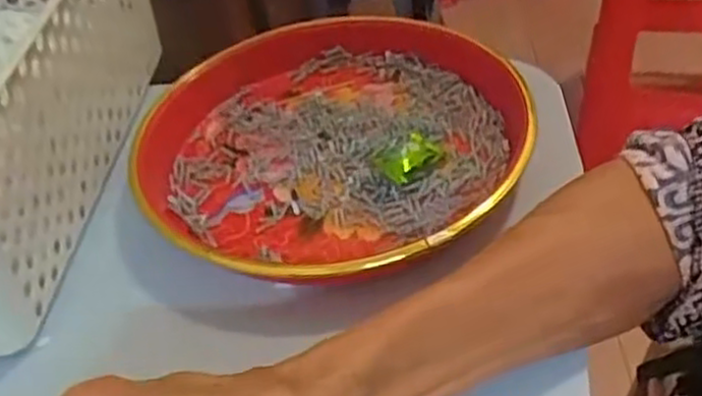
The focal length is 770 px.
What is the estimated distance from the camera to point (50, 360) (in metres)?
0.382

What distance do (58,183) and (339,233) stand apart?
0.477 feet

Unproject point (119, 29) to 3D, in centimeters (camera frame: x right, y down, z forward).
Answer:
(-14.3, -10.5, 50.6)

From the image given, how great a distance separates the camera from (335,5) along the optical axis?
81.69 inches

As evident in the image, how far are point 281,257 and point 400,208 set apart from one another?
0.068 meters

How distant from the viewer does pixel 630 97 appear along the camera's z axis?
1.502 m

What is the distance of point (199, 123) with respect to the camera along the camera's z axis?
49.5cm

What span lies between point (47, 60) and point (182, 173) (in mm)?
96

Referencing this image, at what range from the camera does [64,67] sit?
0.420 m

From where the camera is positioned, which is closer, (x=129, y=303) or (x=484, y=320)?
(x=484, y=320)

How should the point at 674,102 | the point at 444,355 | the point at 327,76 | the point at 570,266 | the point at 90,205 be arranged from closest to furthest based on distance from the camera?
the point at 444,355, the point at 570,266, the point at 90,205, the point at 327,76, the point at 674,102

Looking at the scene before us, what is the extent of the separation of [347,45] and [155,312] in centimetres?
22.9

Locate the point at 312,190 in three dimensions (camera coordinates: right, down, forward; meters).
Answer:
(-0.020, -0.004, 0.434)

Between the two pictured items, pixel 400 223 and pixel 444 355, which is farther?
pixel 400 223

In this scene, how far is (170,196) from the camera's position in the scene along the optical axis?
0.443 meters

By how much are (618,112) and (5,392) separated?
1.368 m

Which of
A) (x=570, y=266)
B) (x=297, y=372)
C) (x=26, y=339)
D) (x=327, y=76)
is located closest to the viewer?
(x=297, y=372)

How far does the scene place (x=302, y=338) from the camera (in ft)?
1.214

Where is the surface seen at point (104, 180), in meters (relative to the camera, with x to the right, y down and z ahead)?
(-0.141, -0.009, 0.465)

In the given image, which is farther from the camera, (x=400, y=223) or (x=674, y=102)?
(x=674, y=102)

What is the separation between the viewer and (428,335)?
28.0 cm

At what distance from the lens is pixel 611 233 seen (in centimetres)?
31.6

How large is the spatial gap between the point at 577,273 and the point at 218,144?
9.88 inches
